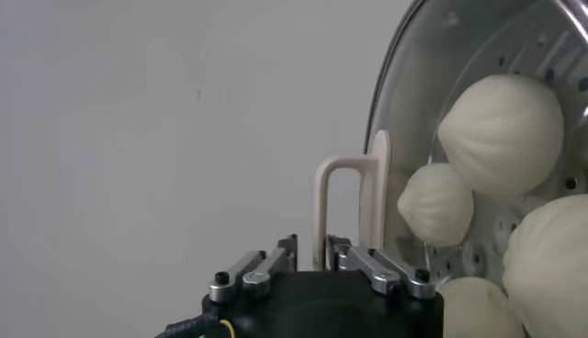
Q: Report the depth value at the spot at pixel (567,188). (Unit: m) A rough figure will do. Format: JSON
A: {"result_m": 0.17}
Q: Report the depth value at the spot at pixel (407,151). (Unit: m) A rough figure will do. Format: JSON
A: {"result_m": 0.30}
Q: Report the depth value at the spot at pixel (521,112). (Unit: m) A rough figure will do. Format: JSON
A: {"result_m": 0.17}
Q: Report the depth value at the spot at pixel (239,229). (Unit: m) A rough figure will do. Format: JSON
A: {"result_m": 0.51}
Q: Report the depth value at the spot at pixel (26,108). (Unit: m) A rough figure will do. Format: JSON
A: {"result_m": 0.48}
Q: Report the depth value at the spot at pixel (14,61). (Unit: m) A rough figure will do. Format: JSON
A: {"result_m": 0.47}
